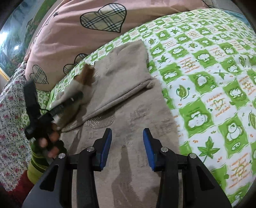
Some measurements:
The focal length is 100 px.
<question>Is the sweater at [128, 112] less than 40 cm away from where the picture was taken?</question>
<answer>Yes</answer>
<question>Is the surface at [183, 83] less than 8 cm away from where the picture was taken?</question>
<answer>No</answer>
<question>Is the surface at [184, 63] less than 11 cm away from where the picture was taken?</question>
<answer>No</answer>
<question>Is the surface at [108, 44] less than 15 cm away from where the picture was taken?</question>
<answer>No</answer>
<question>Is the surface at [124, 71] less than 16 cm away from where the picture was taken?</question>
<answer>No</answer>
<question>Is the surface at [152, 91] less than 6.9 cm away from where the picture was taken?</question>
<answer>No</answer>
